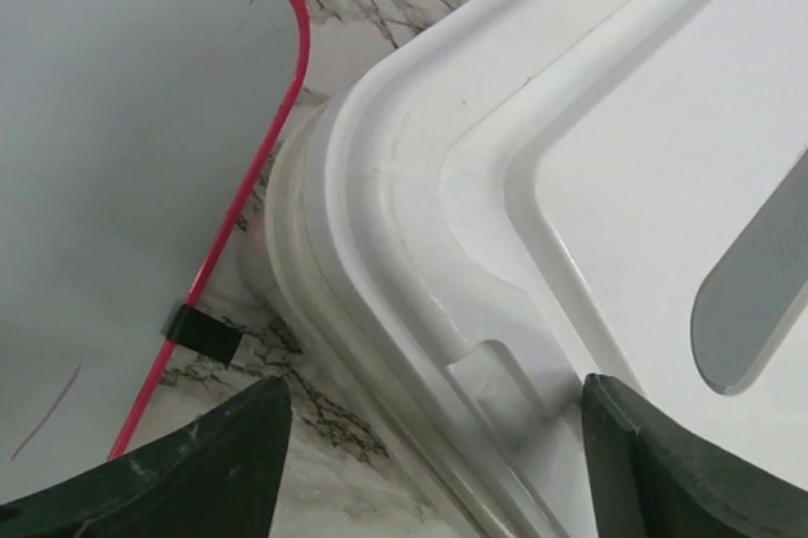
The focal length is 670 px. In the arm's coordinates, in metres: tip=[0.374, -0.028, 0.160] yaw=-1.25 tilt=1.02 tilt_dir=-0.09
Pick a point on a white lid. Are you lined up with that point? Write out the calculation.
White lid: at (693, 90)
Going straight down, the gripper lands at: (437, 391)
Error right in the picture: about 0.071 m
Error up in the picture: about 0.078 m
Picture right, in the arm's axes = (cos(yaw), sin(yaw)) = (cos(-1.25), sin(-1.25)) = (0.315, -0.949)
Picture up, in the arm's axes = (-sin(yaw), cos(yaw)) = (0.949, 0.315)
Move = error right * picture right + error up * picture up = 0.071 * (0.315, -0.949) + 0.078 * (0.949, 0.315) = (0.096, -0.043) m
Goal = tip + move = (0.374, -0.028) + (0.096, -0.043) = (0.470, -0.071) m
Length of the move = sqrt(0.096^2 + (-0.043)^2) = 0.105 m
Lined up (within 0.02 m)? 0.105 >= 0.02, so no
